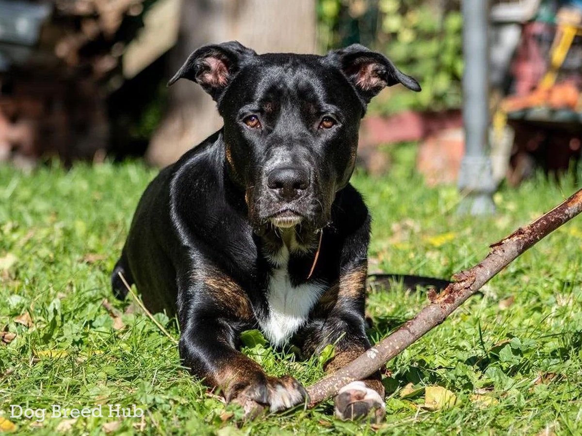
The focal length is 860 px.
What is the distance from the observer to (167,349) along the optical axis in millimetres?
4102

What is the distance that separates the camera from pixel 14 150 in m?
10.8

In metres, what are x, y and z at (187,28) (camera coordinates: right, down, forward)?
(-1.24, -2.27, 10.30)

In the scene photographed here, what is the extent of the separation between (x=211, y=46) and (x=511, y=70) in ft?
26.1

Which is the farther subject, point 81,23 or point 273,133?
point 81,23

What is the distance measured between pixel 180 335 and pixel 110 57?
8.63 m

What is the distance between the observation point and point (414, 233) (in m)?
6.74

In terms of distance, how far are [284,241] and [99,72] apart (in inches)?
327

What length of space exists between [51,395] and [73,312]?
1096mm

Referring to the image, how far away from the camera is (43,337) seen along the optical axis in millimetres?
4125

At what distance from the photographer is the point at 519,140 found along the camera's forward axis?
10.7m

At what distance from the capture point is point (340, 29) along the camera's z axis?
12609 mm

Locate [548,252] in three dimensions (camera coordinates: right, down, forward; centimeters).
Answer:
(181, 24, 605)

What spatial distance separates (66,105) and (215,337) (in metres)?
8.57

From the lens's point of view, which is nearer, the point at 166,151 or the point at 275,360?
the point at 275,360

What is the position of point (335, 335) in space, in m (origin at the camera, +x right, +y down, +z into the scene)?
(0.22, 0.57, 4.17)

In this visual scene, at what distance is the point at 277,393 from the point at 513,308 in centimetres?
199

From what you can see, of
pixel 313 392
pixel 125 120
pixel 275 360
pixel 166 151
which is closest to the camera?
pixel 313 392

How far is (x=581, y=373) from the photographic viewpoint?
12.7ft

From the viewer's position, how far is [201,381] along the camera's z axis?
362 cm

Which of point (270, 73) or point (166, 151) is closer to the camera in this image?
point (270, 73)

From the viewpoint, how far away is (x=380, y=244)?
253 inches

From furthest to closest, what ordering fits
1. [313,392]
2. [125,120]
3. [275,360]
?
[125,120], [275,360], [313,392]
